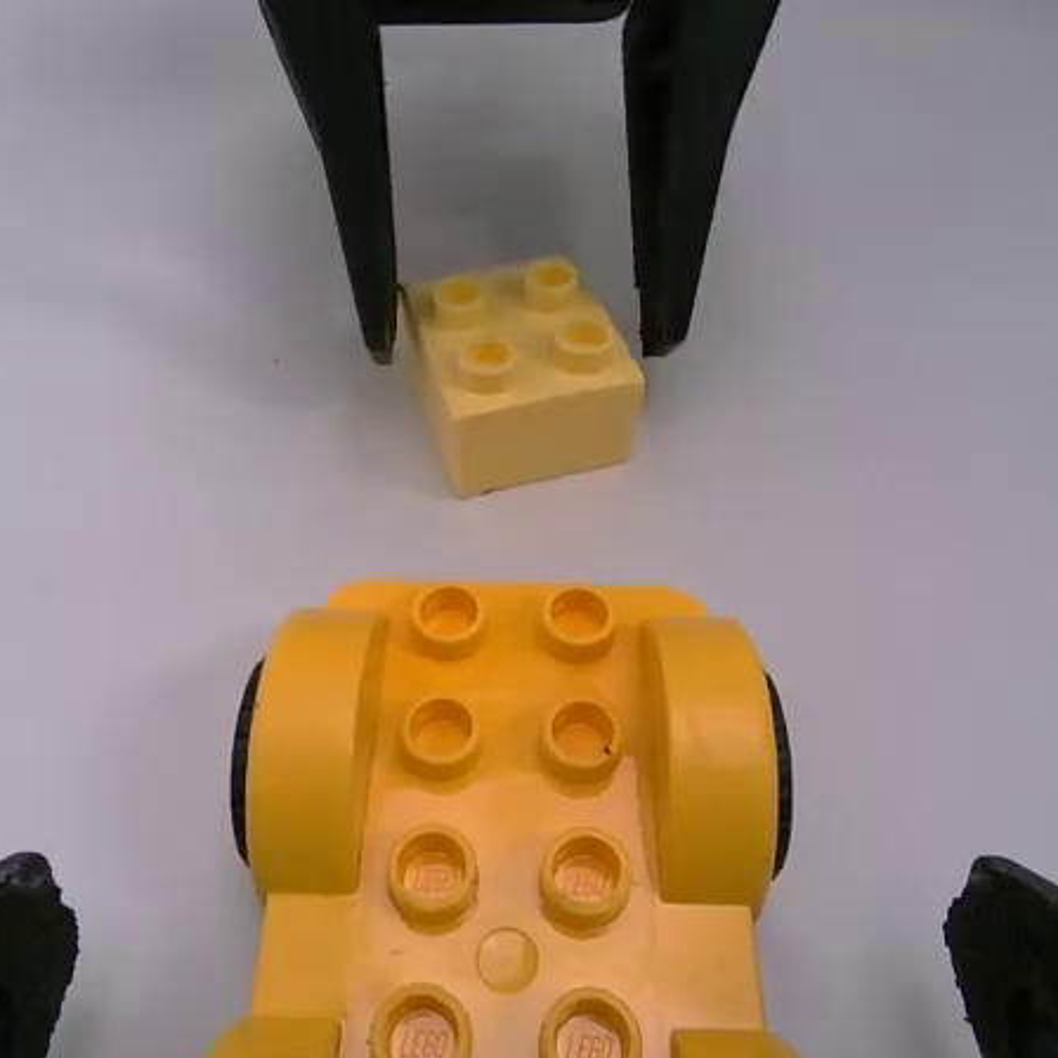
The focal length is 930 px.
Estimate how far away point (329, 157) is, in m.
0.14
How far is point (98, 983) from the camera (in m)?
0.11
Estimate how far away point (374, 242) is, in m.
0.14
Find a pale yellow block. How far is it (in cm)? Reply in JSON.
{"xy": [523, 367], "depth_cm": 14.7}
